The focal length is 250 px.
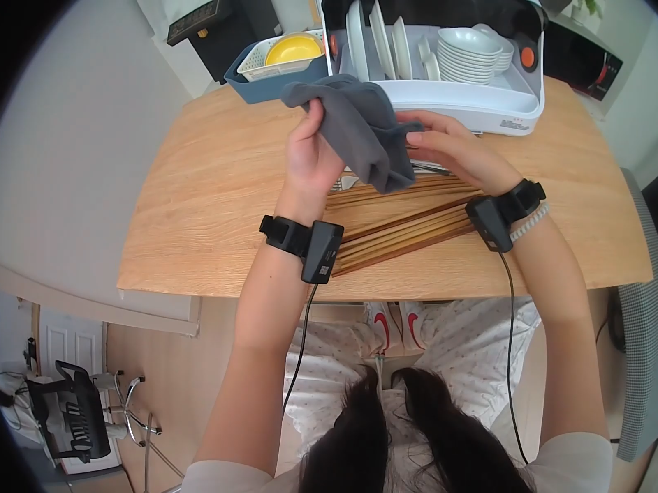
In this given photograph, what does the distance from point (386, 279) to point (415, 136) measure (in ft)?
0.565

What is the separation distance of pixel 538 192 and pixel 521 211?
0.036m

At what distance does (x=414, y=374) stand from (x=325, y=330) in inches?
13.46

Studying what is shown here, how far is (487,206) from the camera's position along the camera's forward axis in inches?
8.76

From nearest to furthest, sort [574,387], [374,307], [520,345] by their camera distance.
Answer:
[574,387]
[520,345]
[374,307]

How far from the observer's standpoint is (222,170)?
45.3cm

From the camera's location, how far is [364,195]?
0.351 m

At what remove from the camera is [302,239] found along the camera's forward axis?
0.285m

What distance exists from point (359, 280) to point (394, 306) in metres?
0.580

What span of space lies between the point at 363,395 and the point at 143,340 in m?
1.776

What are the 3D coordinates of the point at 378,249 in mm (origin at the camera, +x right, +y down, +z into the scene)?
(62, 4, 316)

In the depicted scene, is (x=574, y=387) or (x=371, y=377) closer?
(x=574, y=387)

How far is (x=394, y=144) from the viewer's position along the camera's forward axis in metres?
0.270

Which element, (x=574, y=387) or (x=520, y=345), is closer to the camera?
(x=574, y=387)

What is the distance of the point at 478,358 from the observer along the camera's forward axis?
1.273ft

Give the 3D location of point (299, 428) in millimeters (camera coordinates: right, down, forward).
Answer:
(-78, 394, 448)

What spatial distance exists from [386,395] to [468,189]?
397 mm

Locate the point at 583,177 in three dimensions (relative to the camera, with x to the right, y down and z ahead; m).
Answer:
(0.446, -0.141, 0.263)

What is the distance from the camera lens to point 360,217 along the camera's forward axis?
33.9cm

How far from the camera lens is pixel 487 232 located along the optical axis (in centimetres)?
23.5

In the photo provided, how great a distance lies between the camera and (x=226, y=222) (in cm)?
40.6

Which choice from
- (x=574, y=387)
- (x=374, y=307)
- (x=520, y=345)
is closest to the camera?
(x=574, y=387)
